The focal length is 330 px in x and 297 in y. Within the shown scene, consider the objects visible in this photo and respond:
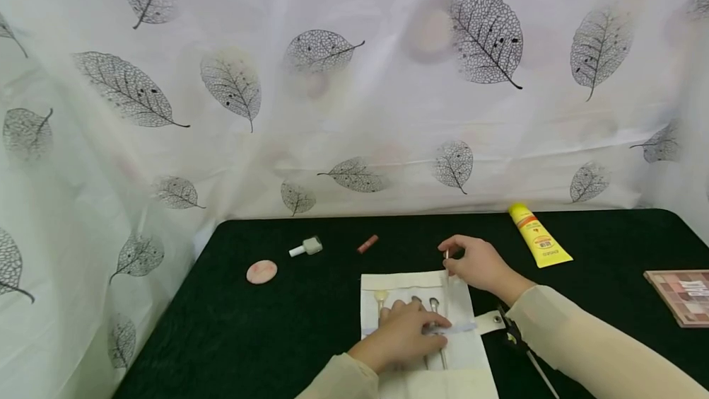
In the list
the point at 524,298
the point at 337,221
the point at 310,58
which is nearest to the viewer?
the point at 524,298

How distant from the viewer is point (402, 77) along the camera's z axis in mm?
516

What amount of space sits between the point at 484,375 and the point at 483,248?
193mm

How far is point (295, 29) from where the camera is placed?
473 mm

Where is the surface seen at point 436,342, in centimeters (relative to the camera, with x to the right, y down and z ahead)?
(12.4, 23.7, 51.4)

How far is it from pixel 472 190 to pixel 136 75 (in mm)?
623

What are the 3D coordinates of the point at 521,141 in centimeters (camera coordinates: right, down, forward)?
(29.4, -11.2, 57.4)

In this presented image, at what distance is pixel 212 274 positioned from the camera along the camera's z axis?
71.1 cm

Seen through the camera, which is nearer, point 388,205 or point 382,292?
point 382,292

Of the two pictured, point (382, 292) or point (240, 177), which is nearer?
point (382, 292)

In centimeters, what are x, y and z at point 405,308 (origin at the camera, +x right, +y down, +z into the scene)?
(8.1, 19.2, 54.6)

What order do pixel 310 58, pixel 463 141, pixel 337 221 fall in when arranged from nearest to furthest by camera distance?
1. pixel 310 58
2. pixel 463 141
3. pixel 337 221

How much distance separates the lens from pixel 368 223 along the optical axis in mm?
769

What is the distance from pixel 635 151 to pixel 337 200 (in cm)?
57.6

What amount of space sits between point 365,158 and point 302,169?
13.1 cm

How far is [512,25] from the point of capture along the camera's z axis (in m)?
0.451

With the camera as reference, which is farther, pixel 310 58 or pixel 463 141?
pixel 463 141

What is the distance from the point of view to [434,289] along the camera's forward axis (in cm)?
60.3

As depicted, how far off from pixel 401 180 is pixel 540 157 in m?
0.259

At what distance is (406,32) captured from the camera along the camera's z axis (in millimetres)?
469

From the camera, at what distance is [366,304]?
1.970ft

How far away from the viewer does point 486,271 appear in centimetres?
48.7

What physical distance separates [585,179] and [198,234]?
834mm
